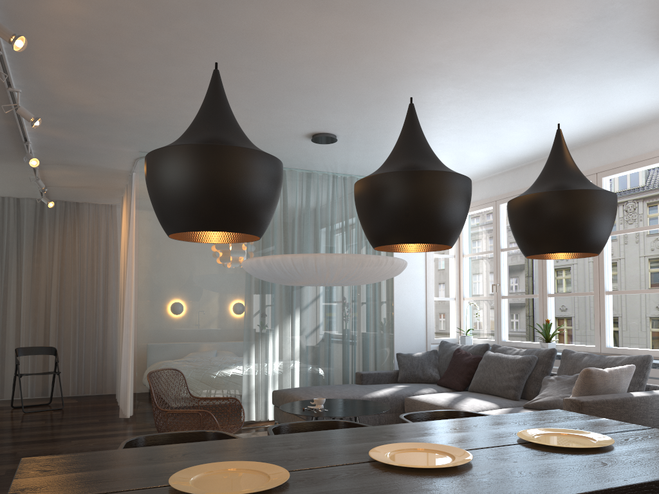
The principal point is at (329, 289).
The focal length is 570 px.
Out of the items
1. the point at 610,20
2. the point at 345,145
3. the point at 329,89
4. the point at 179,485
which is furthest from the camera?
the point at 345,145

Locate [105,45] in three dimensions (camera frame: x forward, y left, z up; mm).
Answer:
(3400, 1336, 1461)

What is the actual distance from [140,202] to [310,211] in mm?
1797

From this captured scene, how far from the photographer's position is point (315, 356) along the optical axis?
20.6 ft

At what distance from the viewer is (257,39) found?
3330 mm

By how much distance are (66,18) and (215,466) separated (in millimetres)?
2624

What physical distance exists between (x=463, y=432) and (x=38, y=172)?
5.87 meters

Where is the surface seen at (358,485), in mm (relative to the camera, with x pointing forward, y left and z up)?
(1662, -86, -573)

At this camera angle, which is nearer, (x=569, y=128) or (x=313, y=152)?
(x=569, y=128)

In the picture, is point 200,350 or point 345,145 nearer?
point 345,145

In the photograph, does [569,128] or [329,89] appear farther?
[569,128]

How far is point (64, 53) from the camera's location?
3507 millimetres

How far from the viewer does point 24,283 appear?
7.73 meters

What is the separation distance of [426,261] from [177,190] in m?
5.57

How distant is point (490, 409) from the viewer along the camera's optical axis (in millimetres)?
4610

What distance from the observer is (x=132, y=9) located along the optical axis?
300 centimetres

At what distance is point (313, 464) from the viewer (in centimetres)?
190

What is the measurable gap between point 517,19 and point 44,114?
3.62 meters

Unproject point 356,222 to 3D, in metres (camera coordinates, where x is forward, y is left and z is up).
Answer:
(6.54, -0.31, 0.77)

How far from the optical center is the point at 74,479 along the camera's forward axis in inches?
68.1

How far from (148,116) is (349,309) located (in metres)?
2.98

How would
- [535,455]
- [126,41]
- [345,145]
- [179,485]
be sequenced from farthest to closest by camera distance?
[345,145], [126,41], [535,455], [179,485]

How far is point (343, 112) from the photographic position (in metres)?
4.53
